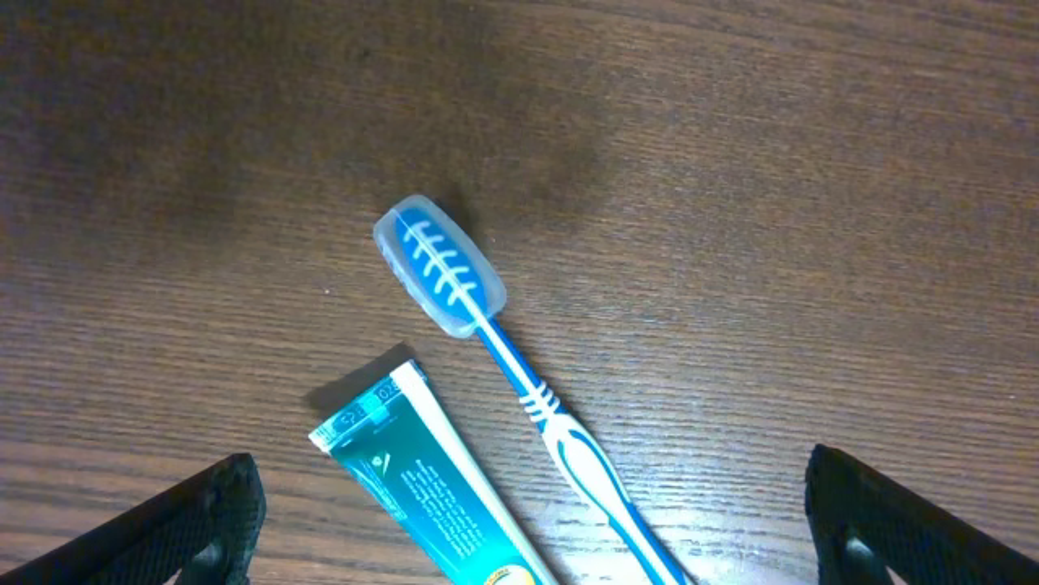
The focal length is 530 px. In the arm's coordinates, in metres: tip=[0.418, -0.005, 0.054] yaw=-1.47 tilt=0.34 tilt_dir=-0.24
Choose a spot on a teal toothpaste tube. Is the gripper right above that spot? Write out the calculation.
Teal toothpaste tube: pixel (392, 439)
Where the gripper would land: (491, 387)
Error right in the image ~ -0.027 m
Error up in the image ~ -0.012 m
Image right, in the arm's axes = (cos(yaw), sin(yaw)) = (cos(-1.47), sin(-1.47)) = (0.101, -0.995)
Image up, in the arm's axes = (-sin(yaw), cos(yaw)) = (0.995, 0.101)
Move = error right * image right + error up * image up = -0.027 * (0.101, -0.995) + (-0.012) * (0.995, 0.101) = (-0.015, 0.026) m
Goal = tip + move = (0.418, -0.005) + (-0.015, 0.026) = (0.403, 0.021) m
Length of the move = sqrt((-0.015)**2 + 0.026**2) = 0.030 m
Lined up (within 0.02 m)? 0.030 >= 0.02, so no
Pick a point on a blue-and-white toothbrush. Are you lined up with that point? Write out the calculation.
Blue-and-white toothbrush: pixel (445, 273)
Where the gripper would land: (491, 387)
Error right in the image ~ -0.013 m
Error up in the image ~ 0.034 m
Image right, in the arm's axes = (cos(yaw), sin(yaw)) = (cos(-1.47), sin(-1.47)) = (0.101, -0.995)
Image up, in the arm's axes = (-sin(yaw), cos(yaw)) = (0.995, 0.101)
Move = error right * image right + error up * image up = -0.013 * (0.101, -0.995) + 0.034 * (0.995, 0.101) = (0.033, 0.016) m
Goal = tip + move = (0.418, -0.005) + (0.033, 0.016) = (0.451, 0.011) m
Length of the move = sqrt(0.033**2 + 0.016**2) = 0.037 m
Lined up (within 0.02 m)? 0.037 >= 0.02, so no
